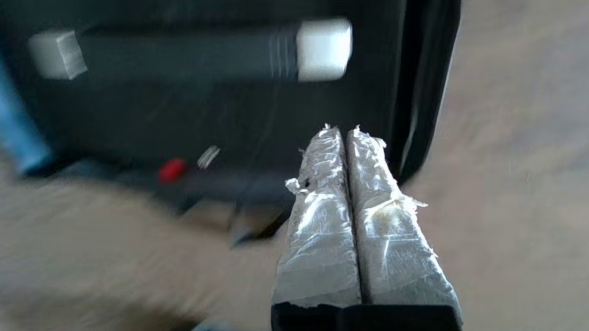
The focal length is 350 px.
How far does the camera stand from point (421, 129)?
7.74 inches

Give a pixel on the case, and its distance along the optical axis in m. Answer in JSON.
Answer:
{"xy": [184, 112], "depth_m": 0.228}

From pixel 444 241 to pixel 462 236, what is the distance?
2.0 cm

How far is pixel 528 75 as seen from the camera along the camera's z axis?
30.8 centimetres

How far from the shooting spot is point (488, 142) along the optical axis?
1.125 ft

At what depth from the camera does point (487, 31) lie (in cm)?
29.8

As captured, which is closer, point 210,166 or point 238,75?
point 238,75

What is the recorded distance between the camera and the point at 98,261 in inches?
20.39

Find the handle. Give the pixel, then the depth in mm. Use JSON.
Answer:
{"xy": [184, 50], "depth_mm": 200}

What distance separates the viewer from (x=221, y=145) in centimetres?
23.5

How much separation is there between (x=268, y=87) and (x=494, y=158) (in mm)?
269

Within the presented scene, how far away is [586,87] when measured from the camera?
30.4cm

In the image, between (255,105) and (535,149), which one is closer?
(255,105)

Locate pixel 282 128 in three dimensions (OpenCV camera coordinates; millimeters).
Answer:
(-7, -24, 222)

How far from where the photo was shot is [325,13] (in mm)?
185

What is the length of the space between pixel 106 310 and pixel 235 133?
0.501 metres

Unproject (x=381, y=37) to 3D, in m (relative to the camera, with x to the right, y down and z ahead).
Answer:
(0.049, -0.072, 0.189)

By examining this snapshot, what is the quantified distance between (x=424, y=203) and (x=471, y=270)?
0.401ft
